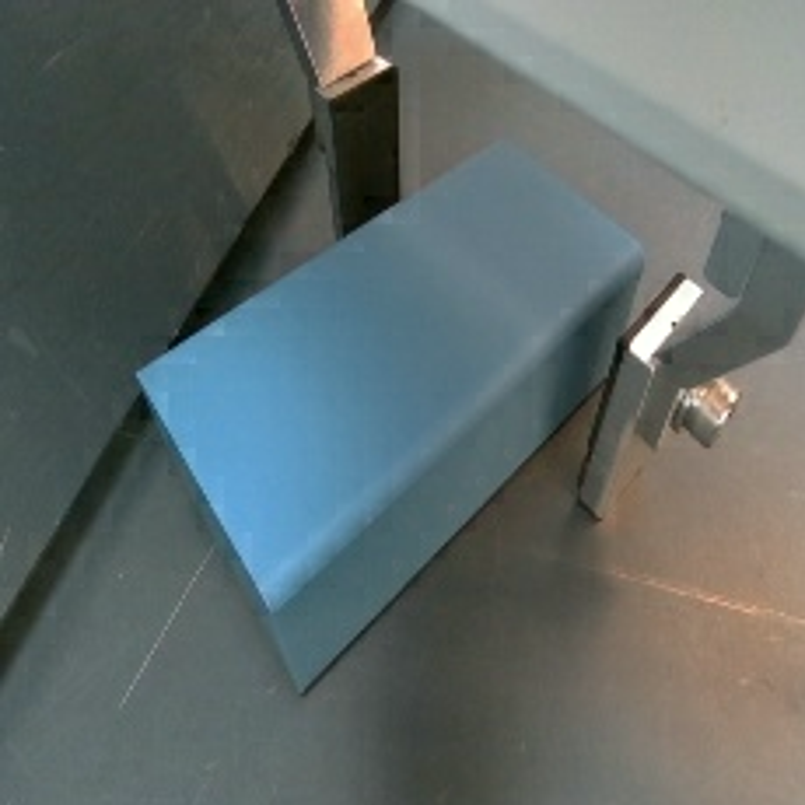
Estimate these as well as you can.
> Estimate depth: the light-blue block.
Looking through the camera, the light-blue block is about 9.9cm away.
